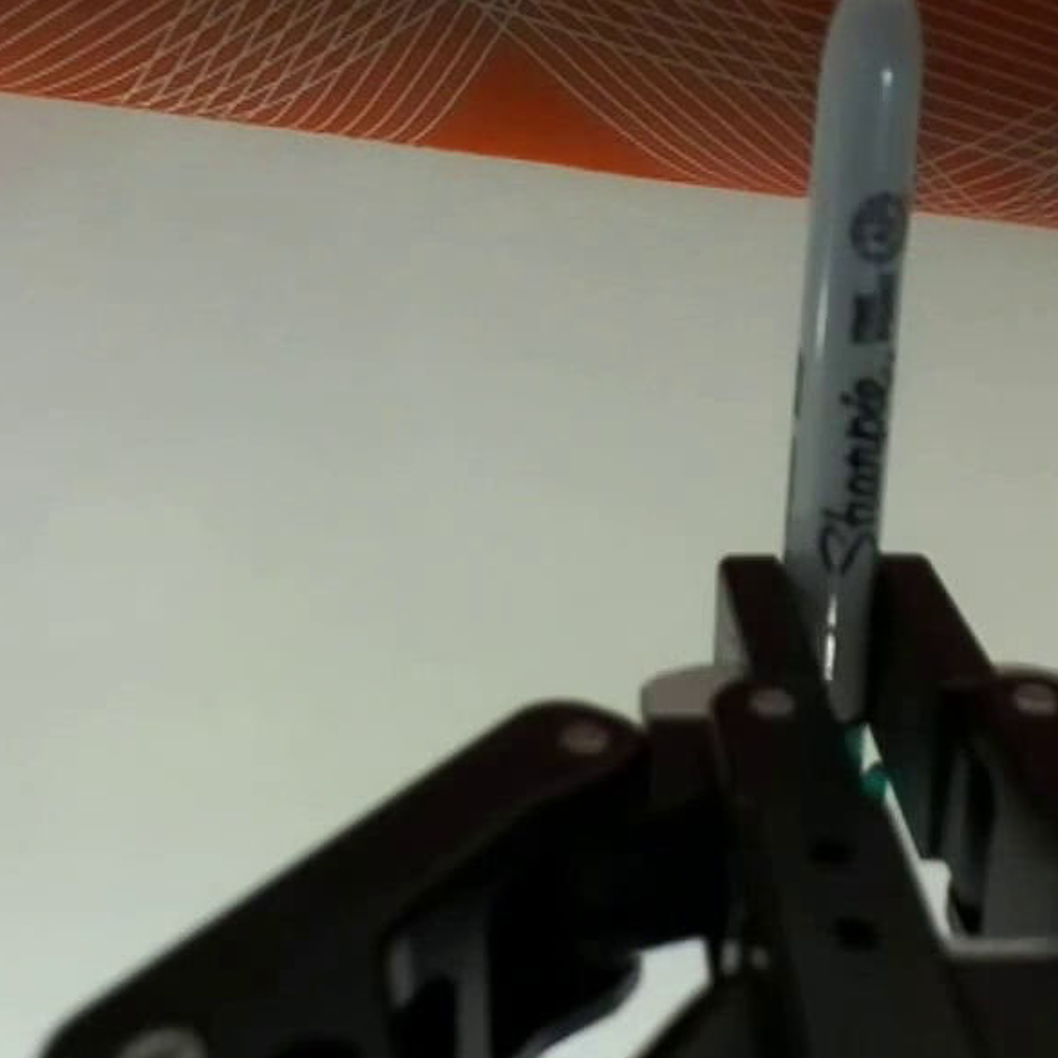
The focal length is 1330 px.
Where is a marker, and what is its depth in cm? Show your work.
Pixel: (870, 60)
Endpoints: (800, 345), (894, 353)
Size in the image = sqrt((894 - 800)**2 + (353 - 345)**2) = 94 px
Physical size ~ 1.1 cm
Depth = focal length * physical size / size in the image = 1330 * 1.1 / 94 = 15.6 cm
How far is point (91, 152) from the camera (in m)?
0.881
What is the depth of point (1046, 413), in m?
1.159
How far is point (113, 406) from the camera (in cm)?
90.6
